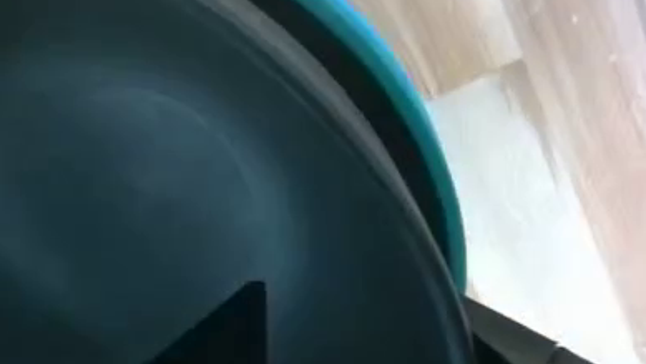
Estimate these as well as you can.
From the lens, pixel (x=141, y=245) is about 13cm away.
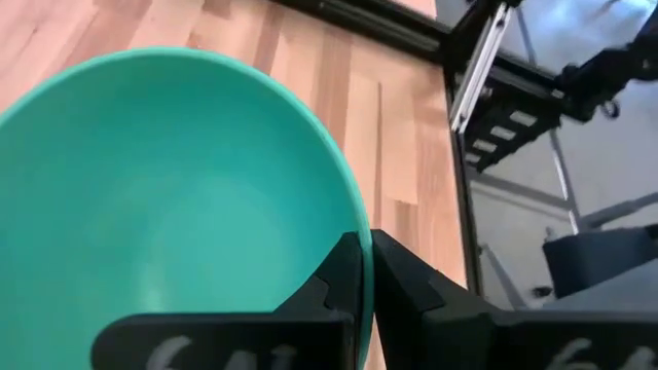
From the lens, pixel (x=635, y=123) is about 259cm away.
